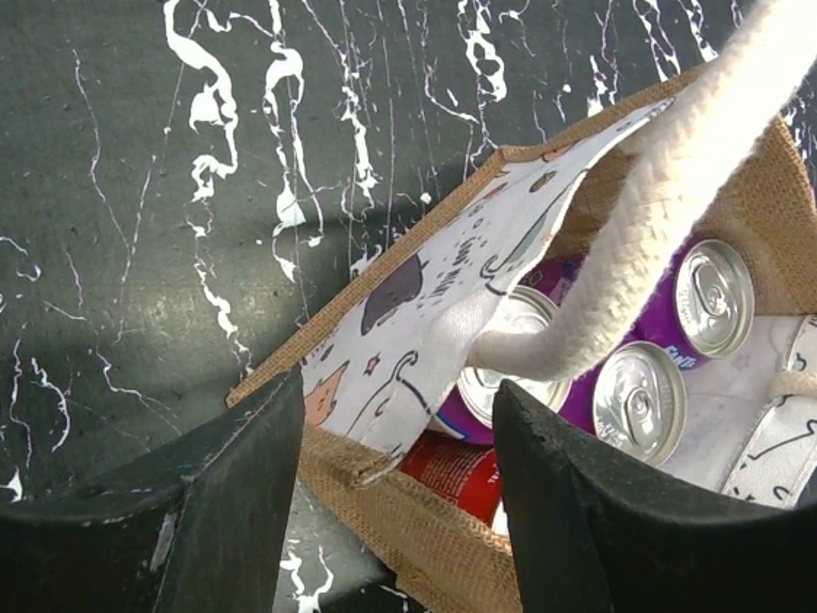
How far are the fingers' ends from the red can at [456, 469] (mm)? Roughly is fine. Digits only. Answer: 84
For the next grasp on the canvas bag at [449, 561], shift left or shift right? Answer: right
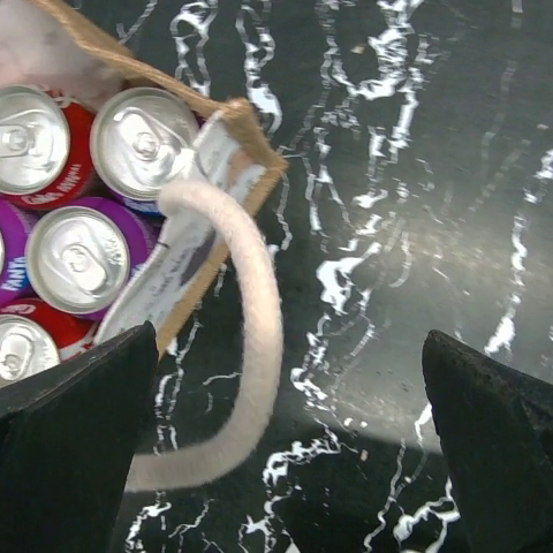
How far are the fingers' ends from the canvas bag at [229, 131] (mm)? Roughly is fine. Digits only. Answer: 99
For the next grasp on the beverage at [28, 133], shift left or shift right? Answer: left
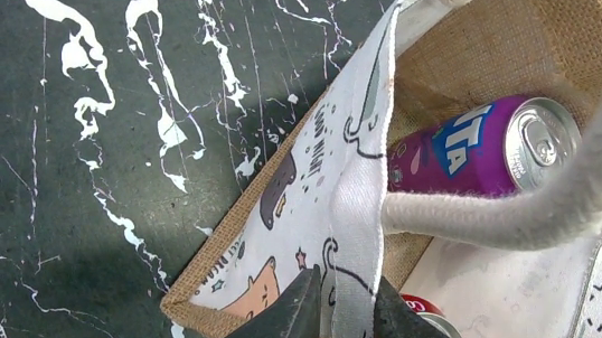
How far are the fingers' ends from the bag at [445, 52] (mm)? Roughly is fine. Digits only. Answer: 164
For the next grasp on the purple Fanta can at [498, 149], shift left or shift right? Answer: right
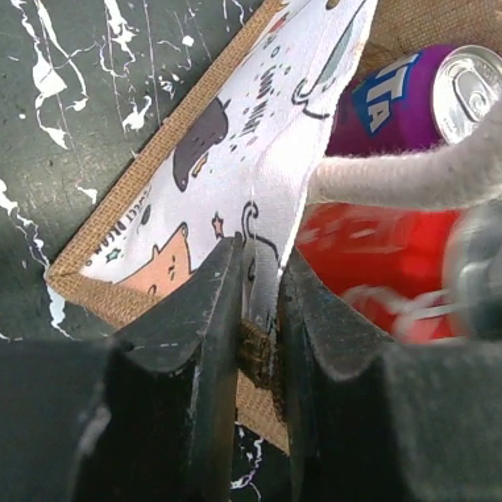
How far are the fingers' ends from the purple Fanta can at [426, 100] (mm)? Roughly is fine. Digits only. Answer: 113
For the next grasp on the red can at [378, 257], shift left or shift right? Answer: right
